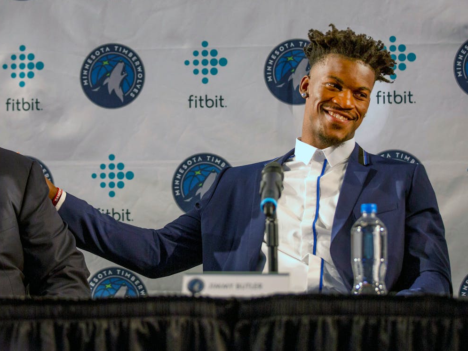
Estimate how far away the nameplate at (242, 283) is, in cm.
343.1
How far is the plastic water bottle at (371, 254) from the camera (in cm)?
397.0
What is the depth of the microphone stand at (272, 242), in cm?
359.0
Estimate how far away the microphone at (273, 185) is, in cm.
363.9
